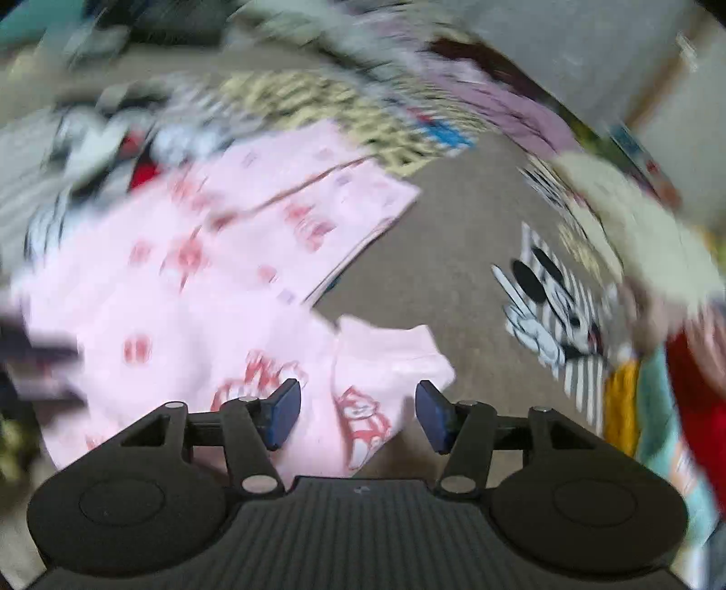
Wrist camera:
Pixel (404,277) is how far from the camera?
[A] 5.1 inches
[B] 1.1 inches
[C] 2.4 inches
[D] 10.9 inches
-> [D]
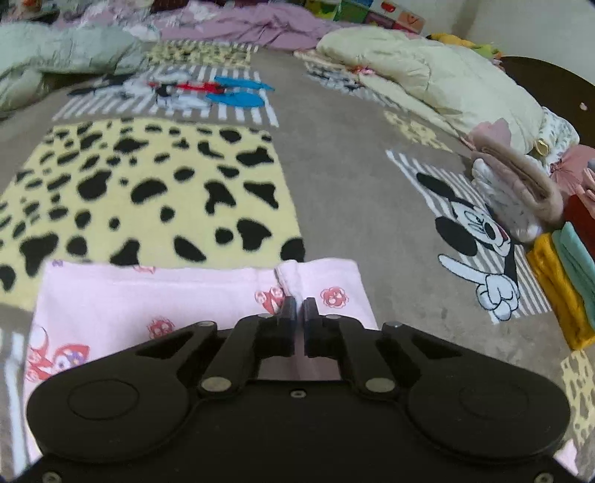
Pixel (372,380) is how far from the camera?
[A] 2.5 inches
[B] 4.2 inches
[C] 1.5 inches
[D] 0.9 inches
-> [A]
